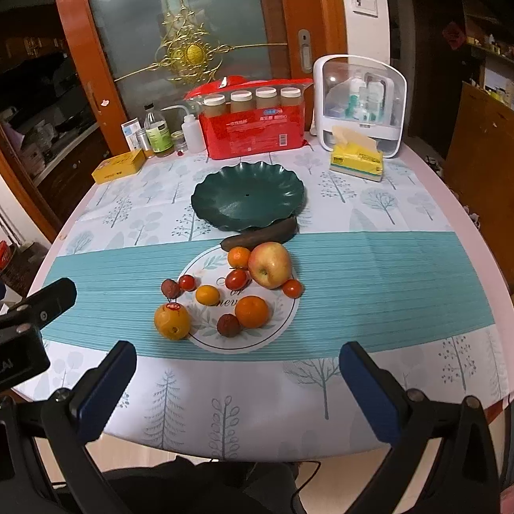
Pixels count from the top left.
Planning a pinch grasp on the red-yellow apple at pixel (271,265): how wide is it? Round it.
Answer: About 6 centimetres, judging by the image.
Of the two, the dark green scalloped plate at pixel (249,198) and the red-yellow apple at pixel (271,265), which is closest to the camera?
Answer: Closer: the red-yellow apple
